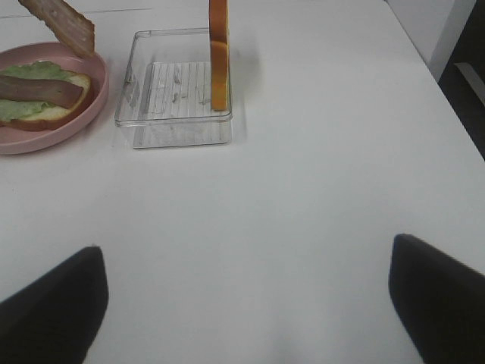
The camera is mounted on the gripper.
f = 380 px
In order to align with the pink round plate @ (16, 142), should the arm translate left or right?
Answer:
Left.
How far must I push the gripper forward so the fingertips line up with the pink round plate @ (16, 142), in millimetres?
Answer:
318 mm.
